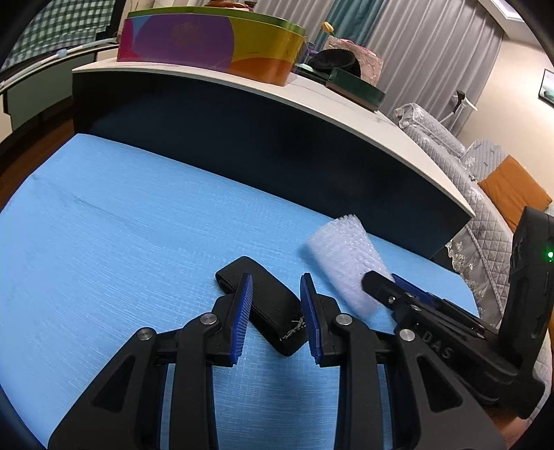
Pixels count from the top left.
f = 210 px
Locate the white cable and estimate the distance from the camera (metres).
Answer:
not in view
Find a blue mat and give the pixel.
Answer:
x=139, y=225
